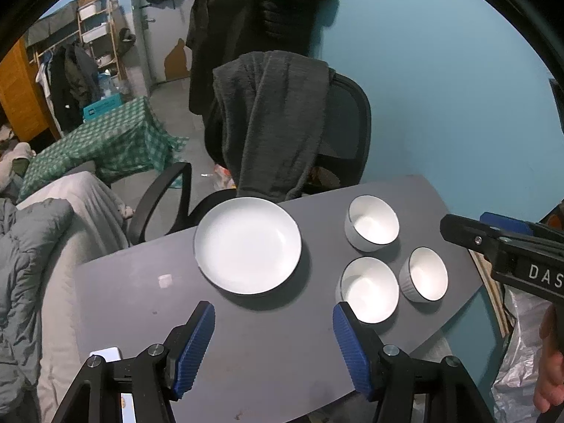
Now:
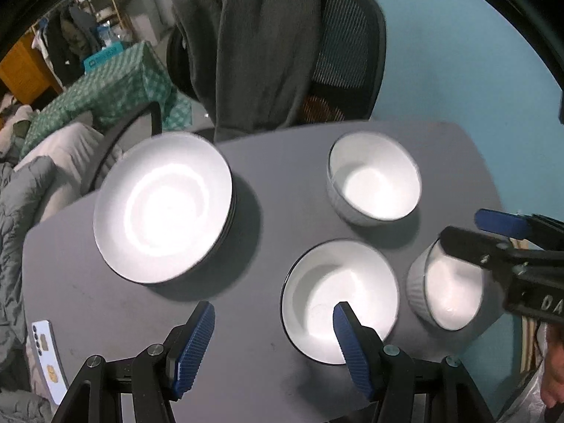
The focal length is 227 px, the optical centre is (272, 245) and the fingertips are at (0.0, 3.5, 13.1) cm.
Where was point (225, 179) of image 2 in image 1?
[294, 229]
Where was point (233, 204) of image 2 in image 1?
[302, 246]
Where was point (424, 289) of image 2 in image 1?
[412, 283]
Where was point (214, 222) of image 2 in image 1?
[289, 257]
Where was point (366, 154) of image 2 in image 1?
[366, 208]
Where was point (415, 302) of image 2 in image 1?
[407, 290]
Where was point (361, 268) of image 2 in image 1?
[374, 274]
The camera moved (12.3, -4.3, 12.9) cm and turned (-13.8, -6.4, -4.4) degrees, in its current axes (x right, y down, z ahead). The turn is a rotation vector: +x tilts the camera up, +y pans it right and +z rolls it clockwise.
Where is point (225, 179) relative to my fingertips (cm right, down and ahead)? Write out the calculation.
Same point in image 1: (294, 229)
Lens distortion: small
Without the rotation = (294, 229) rotated by (13.8, 6.4, 4.4) degrees = (325, 174)
Shift in x = 325 - 225 = 100 px
Pixels from centre = 325 - 272 = 53 px
Depth = (focal length * move right - pixels from centre * move ahead) / shift = (227 * 12.3 - 53 * 12.9) / 100 = (2792.1 - 683.7) / 100 = 2108.4 / 100 = 21.1 cm
Right of the camera ≈ -4.5 cm
Down from the camera ≈ -6.4 cm
Offset = (right, down, depth) - fingertips = (-4.5, -6.4, 21.1) - (0.0, 3.5, 13.1) = (-4.5, -9.9, 8.0) cm
If I closed now, would that point be between the fingertips? no
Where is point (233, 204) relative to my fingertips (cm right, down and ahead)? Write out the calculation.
Same point in image 1: (302, 246)
Lens distortion: small
Without the rotation = (302, 246) rotated by (13.8, 6.4, 4.4) degrees = (332, 193)
Shift in x = 332 - 233 = 99 px
Pixels from centre = 332 - 272 = 60 px
Depth = (focal length * move right - pixels from centre * move ahead) / shift = (227 * 12.3 - 60 * 12.9) / 99 = (2792.1 - 774) / 99 = 2018.1 / 99 = 20.4 cm
Right of the camera = (x - centre x) * depth / focal length = (233 - 272) * 20.4 / 227 = -3.5 cm
Down from the camera = (y - centre y) * depth / focal length = (204 - 245) * 20.4 / 227 = -3.7 cm
Offset = (right, down, depth) - fingertips = (-3.5, -3.7, 20.4) - (0.0, 3.5, 13.1) = (-3.5, -7.2, 7.3) cm
If I closed now, would that point be between the fingertips? no
